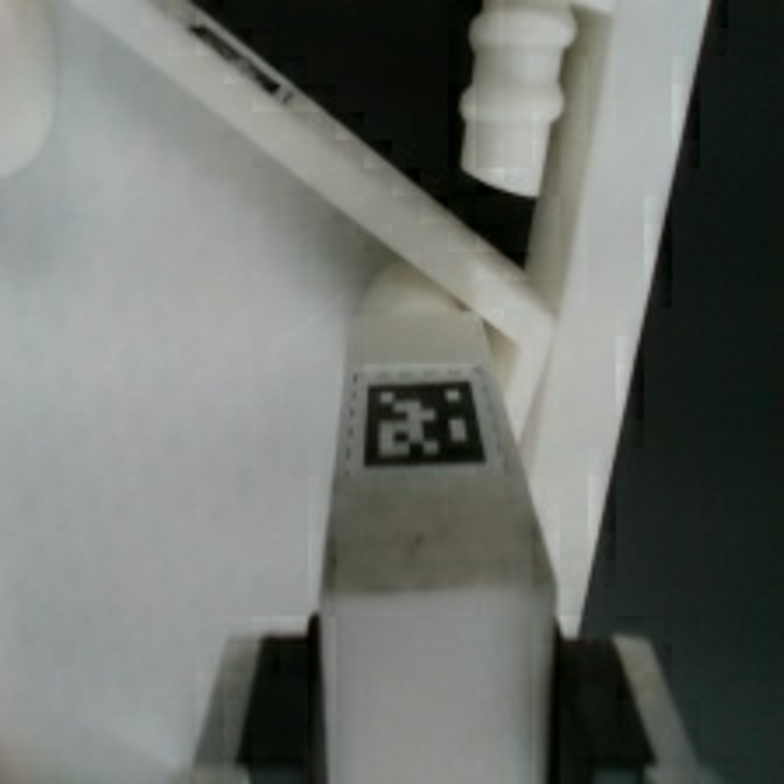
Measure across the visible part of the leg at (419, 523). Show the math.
Real size ≈ 2.7 cm
Endpoints: (330, 523), (537, 523)
Size in pixels = 537 - 330 = 207 px
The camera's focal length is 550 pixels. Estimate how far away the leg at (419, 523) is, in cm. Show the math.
Depth = focal length * real size / size in pixels = 550 * 2.7 / 207 = 7.2 cm
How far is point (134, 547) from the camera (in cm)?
16.6
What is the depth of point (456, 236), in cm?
13.0
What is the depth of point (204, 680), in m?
0.177
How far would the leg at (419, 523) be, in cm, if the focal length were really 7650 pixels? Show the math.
Depth = focal length * real size / size in pixels = 7650 * 2.7 / 207 = 99.8 cm
